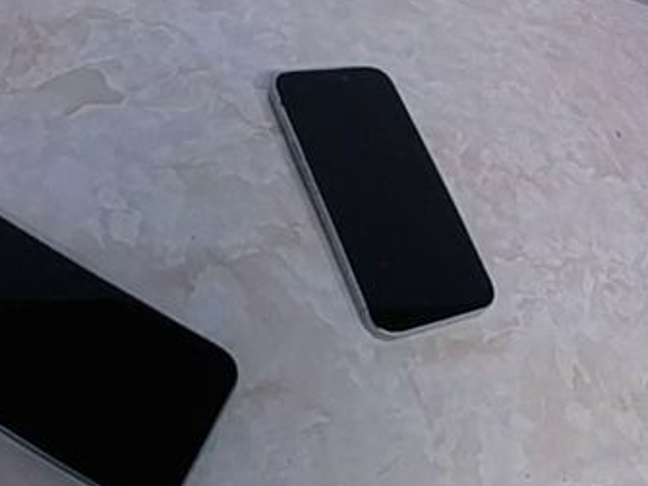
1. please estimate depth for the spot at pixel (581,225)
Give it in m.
That's 0.378 m.
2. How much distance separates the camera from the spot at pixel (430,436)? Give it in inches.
Estimated at 11.0 in.
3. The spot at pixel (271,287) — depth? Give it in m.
Somewhere near 0.290 m.
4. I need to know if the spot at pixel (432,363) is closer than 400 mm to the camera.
yep
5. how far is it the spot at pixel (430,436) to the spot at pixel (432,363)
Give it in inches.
Just about 1.3 in.
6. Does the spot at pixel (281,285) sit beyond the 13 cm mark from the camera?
yep
